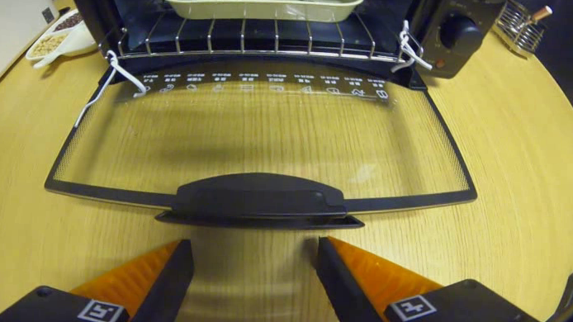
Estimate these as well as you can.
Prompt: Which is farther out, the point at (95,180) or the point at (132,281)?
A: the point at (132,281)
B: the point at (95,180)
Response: B

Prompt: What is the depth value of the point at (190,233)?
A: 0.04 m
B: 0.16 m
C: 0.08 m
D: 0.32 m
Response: B

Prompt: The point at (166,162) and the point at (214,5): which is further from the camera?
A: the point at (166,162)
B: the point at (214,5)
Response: A

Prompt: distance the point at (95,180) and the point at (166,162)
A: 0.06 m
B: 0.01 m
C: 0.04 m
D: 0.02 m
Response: A

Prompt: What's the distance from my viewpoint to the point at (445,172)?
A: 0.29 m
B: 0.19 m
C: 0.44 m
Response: B

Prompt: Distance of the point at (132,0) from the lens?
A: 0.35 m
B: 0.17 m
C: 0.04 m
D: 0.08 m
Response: B

